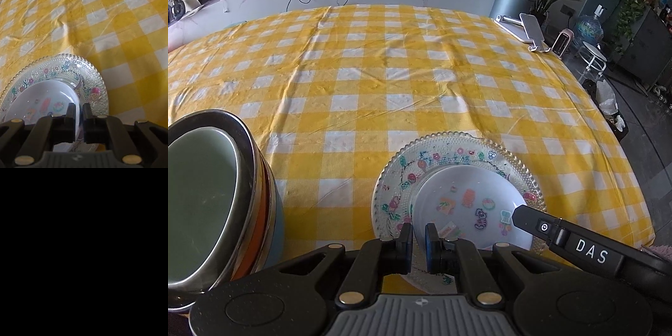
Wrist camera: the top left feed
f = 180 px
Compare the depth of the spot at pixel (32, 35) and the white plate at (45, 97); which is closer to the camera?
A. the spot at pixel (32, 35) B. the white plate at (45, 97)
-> B.
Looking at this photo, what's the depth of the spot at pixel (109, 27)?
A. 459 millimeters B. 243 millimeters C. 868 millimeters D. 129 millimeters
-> B.
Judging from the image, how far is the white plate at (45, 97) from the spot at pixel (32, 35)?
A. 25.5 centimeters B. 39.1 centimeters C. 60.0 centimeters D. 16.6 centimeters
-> D.
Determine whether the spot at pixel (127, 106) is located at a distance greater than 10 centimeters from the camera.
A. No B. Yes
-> B.
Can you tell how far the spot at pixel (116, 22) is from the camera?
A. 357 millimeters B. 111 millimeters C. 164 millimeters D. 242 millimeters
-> D.
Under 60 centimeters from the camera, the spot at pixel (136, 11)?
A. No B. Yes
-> B.
